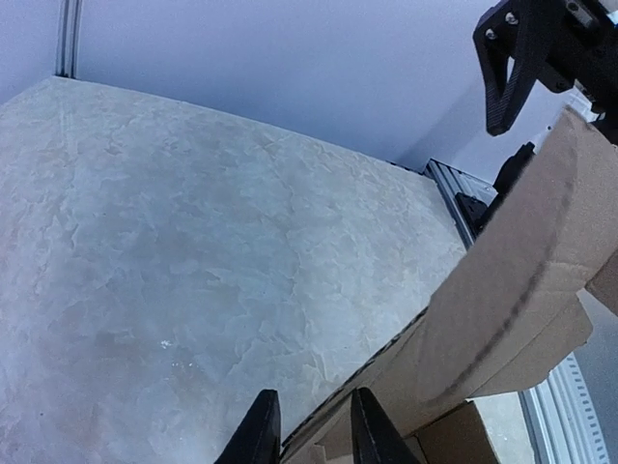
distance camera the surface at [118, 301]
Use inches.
approx. 8.7 inches
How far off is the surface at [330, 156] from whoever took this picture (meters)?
approx. 0.495 meters
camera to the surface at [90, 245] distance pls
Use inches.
approx. 9.6 inches
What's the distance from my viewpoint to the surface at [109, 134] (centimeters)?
approx. 35.8 centimeters
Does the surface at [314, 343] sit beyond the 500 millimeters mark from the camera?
no
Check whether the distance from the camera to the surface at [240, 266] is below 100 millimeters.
no
